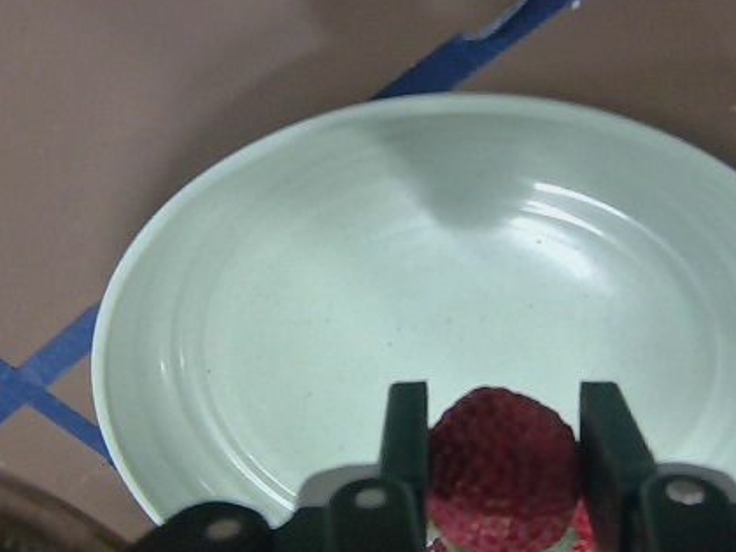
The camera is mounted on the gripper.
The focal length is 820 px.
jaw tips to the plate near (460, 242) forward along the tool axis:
5 centimetres.
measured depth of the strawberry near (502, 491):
14 centimetres.
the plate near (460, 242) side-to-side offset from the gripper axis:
1 centimetre left.
